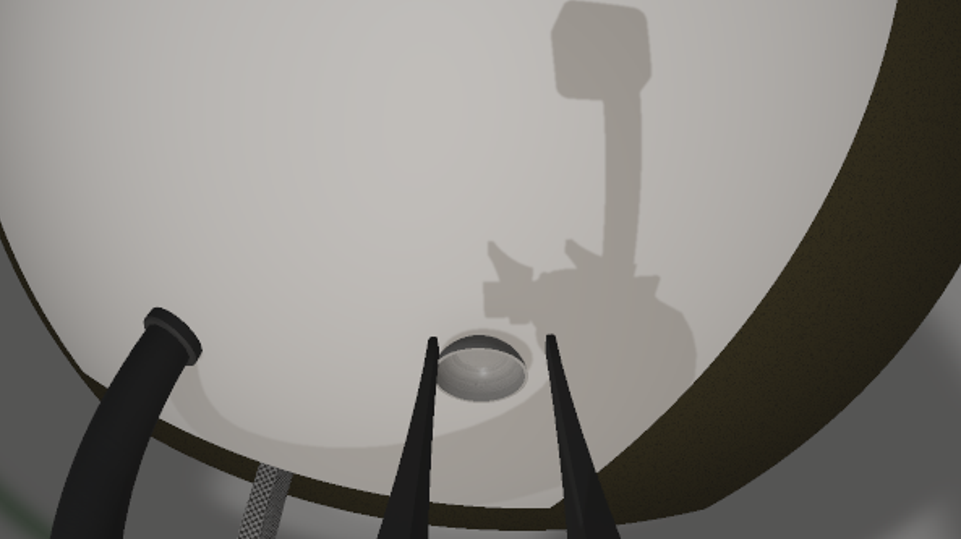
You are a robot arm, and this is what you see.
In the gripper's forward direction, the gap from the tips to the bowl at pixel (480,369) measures 12.1 centimetres.
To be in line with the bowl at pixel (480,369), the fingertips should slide 0.9 centimetres left.
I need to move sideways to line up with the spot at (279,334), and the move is 21.6 centimetres left.
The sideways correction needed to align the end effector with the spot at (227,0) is 17.0 centimetres left.
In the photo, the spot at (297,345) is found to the left of the gripper.
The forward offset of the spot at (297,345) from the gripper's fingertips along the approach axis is 12.9 centimetres.
